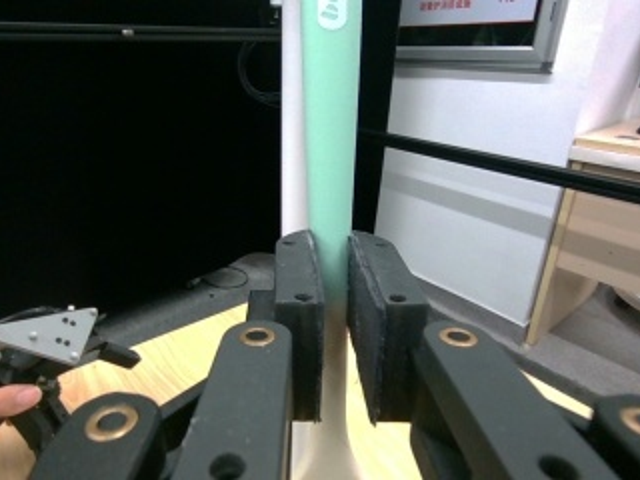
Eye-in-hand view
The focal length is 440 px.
the green handle near (331,129) range from camera = 0.3 feet
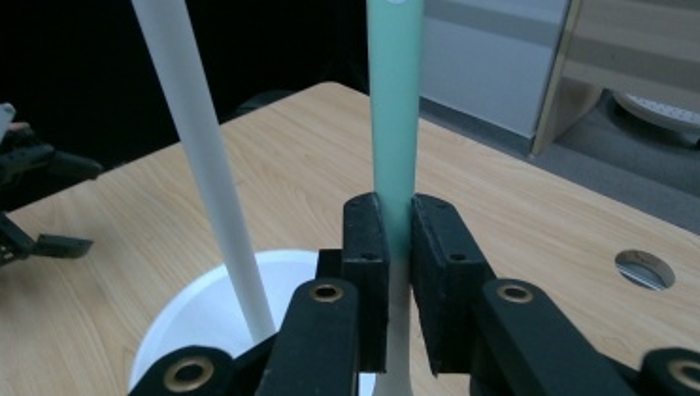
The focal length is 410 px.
the spot at (380,70) range from camera = 0.3 feet
